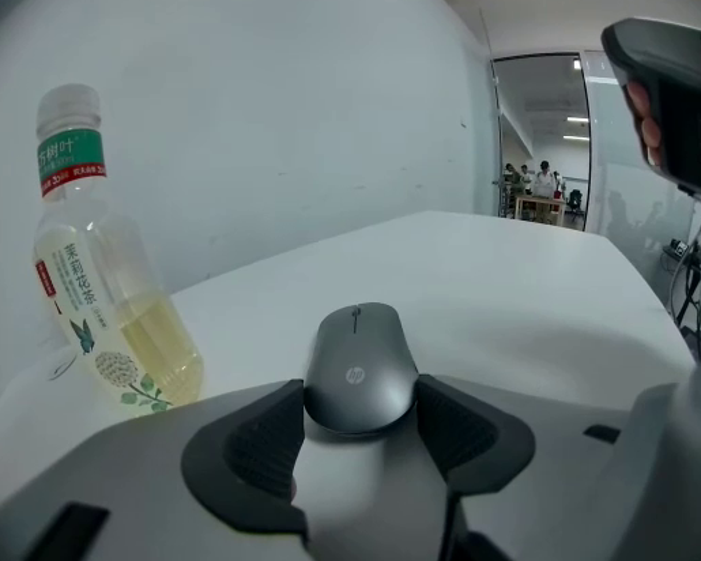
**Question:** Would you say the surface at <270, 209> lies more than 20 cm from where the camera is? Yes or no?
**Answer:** Yes.

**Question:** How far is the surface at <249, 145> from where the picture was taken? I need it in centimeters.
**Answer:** 43.8 cm.

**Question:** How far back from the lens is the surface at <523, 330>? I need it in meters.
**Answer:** 0.141 m.

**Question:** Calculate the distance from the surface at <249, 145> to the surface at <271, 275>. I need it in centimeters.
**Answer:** 37.8 cm.

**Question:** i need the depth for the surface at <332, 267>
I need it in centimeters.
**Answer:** 31.5 cm.

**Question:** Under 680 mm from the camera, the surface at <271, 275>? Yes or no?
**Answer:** Yes.

